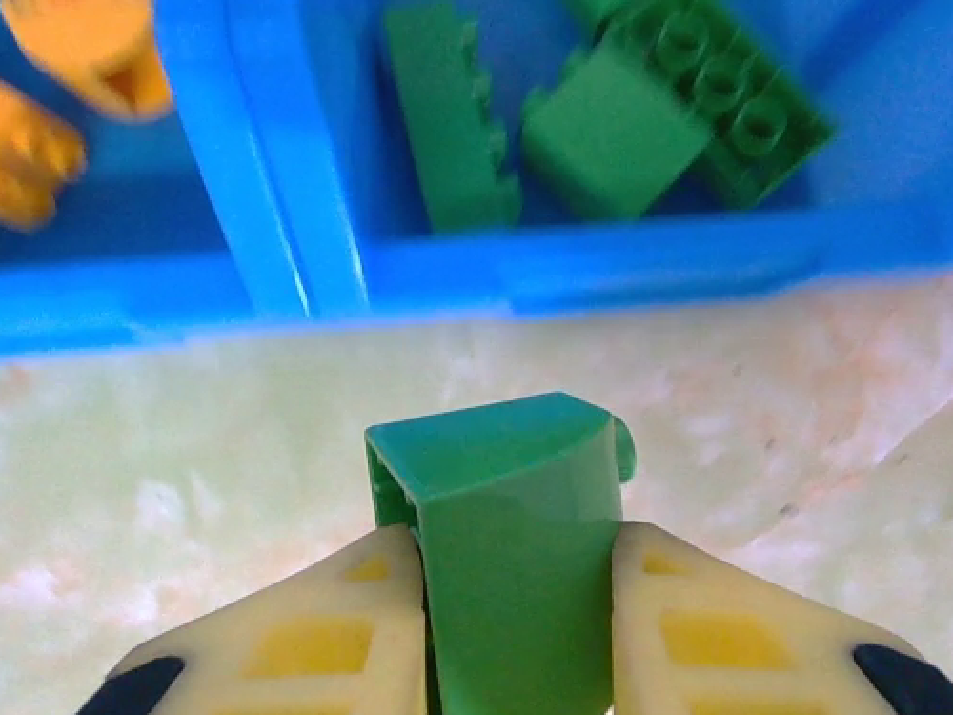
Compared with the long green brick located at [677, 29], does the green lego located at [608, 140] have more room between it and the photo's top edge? yes
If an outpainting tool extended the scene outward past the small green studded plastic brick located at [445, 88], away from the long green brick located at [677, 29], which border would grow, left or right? left
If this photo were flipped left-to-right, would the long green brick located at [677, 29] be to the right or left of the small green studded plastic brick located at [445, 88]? left
